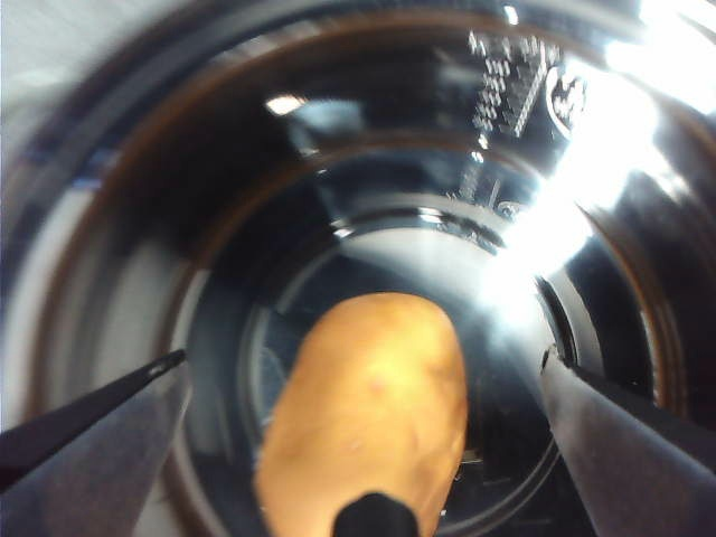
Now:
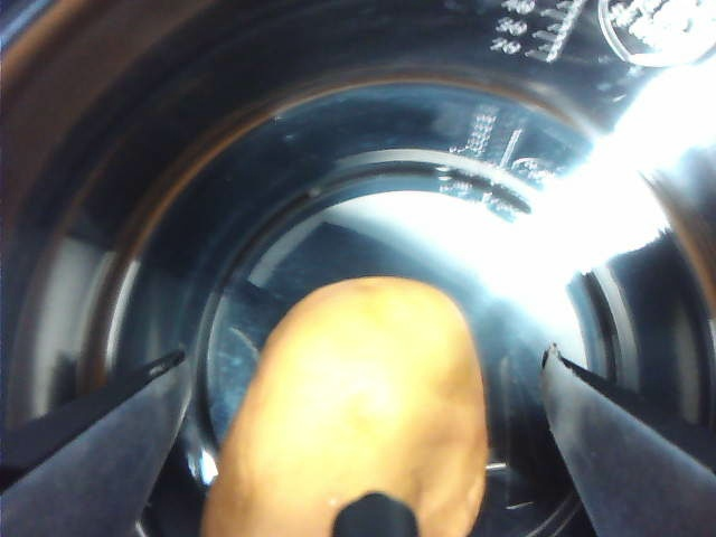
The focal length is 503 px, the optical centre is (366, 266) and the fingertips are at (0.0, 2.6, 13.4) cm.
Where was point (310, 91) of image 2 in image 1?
[342, 149]
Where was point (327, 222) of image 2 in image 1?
[346, 254]
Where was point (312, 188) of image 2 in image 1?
[339, 228]
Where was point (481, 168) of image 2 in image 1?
[471, 211]
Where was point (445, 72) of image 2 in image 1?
[440, 139]
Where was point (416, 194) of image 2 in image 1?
[418, 231]
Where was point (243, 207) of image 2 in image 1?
[282, 238]
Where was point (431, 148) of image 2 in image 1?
[431, 195]
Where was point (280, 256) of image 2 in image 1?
[308, 280]
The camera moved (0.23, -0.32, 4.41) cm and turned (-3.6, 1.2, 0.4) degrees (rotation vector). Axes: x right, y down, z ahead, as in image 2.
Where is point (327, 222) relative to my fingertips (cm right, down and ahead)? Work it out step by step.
In image 1: (346, 254)
Lens distortion: small
Without the rotation = (346, 254) rotated by (3.6, -1.2, -0.4) degrees = (335, 222)
Parallax in x = 335 - 327 = 8 px, too small to triangulate
Estimated depth ~ 18.4 cm
Right of the camera = (x - centre x) * depth / focal length = (327 - 366) * 18.4 / 503 = -1.4 cm
Down from the camera = (y - centre y) * depth / focal length = (222 - 266) * 18.4 / 503 = -1.6 cm
Offset = (right, down, depth) - fingertips = (-1.4, -1.6, 18.4) - (0.0, 2.6, 13.4) = (-1.4, -4.2, 5.0) cm
Between the fingers? no
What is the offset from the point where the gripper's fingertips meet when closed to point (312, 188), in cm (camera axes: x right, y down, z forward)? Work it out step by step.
In image 1: (339, 228)
Lens distortion: small
Without the rotation = (339, 228) rotated by (3.6, -1.2, -0.4) degrees = (328, 196)
Parallax in x = 328 - 312 = 16 px
Pixels from centre = 328 - 366 = -38 px
Depth = (focal length * move right - pixels from centre * move ahead) / parallax = (503 * 0.23 - (-38) * 4.41) / 16 = (115.69 - (-167.58)) / 16 = 283.27 / 16 = 17.7 cm
Right of the camera = (x - centre x) * depth / focal length = (312 - 366) * 17.7 / 503 = -1.9 cm
Down from the camera = (y - centre y) * depth / focal length = (188 - 266) * 17.7 / 503 = -2.7 cm
Offset = (right, down, depth) - fingertips = (-1.9, -2.7, 17.7) - (0.0, 2.6, 13.4) = (-1.9, -5.3, 4.3) cm
Between the fingers? no
